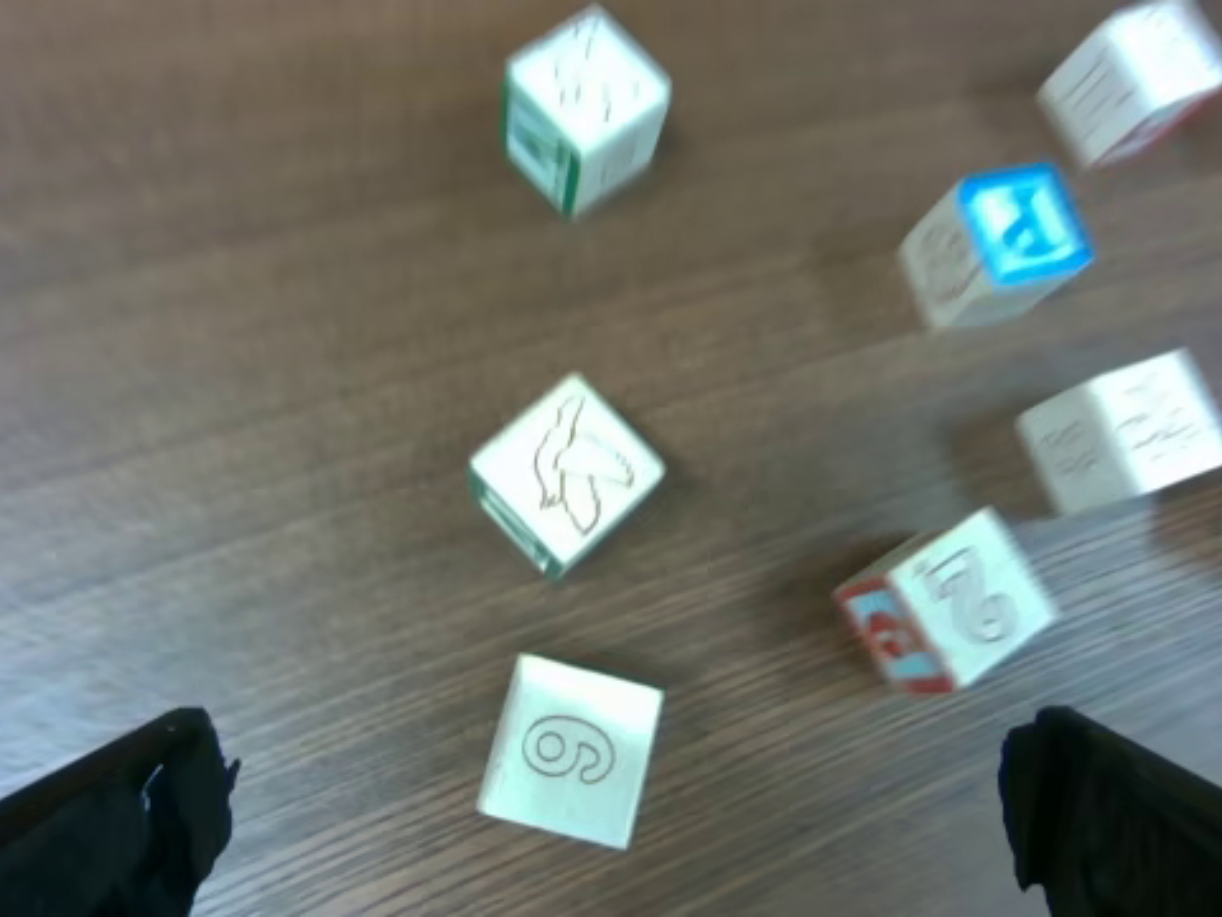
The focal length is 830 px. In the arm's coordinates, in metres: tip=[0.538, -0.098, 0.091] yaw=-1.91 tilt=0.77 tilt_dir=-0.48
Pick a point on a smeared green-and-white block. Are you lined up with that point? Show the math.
Smeared green-and-white block: at (566, 469)
Going straight down, the gripper lands at: (575, 738)
Gap right in the picture ~ -0.004 m
Gap up in the picture ~ 0.053 m
Picture right, in the arm's axes = (cos(yaw), sin(yaw)) = (cos(-1.91), sin(-1.91)) = (-0.333, -0.943)
Picture up, in the arm's axes = (-sin(yaw), cos(yaw)) = (0.943, -0.333)
Move = gap right * picture right + gap up * picture up = -0.004 * (-0.333, -0.943) + 0.053 * (0.943, -0.333) = (0.051, -0.014) m
Target = tip + move = (0.538, -0.098) + (0.051, -0.014) = (0.589, -0.112) m
Distance to move = sqrt(0.051**2 + (-0.014)**2) = 0.053 m
Lined up (within 0.02 m)? 0.053 >= 0.02, so no
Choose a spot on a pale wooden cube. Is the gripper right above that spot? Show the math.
Pale wooden cube: at (1126, 434)
Going straight down, the gripper lands at: (575, 738)
Gap right in the picture ~ 0.130 m
Gap up in the picture ~ 0.070 m
Picture right, in the arm's axes = (cos(yaw), sin(yaw)) = (cos(-1.91), sin(-1.91)) = (-0.333, -0.943)
Picture up, in the arm's axes = (-sin(yaw), cos(yaw)) = (0.943, -0.333)
Move = gap right * picture right + gap up * picture up = 0.130 * (-0.333, -0.943) + 0.070 * (0.943, -0.333) = (0.023, -0.146) m
Target = tip + move = (0.538, -0.098) + (0.023, -0.146) = (0.561, -0.244) m
Distance to move = sqrt(0.023**2 + (-0.146)**2) = 0.148 m
Lined up (within 0.02 m)? 0.148 >= 0.02, so no
